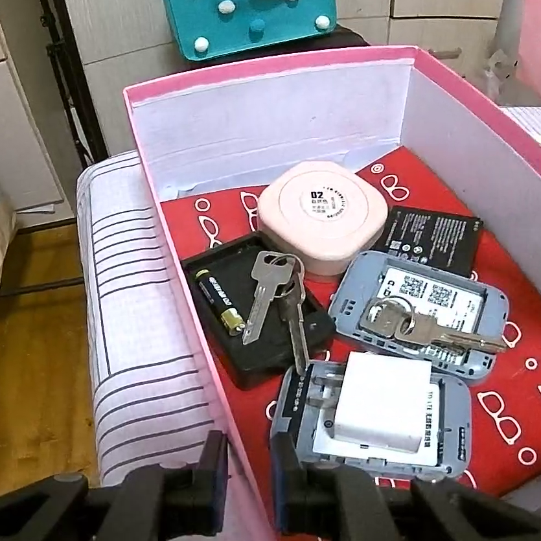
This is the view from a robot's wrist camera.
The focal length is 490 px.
**How much jaw opening does the white charger require? Roughly is fine.**
Somewhere near 4 centimeters.

**Between the pink box and the white charger, which is at greater depth?**
The pink box lies farther out.

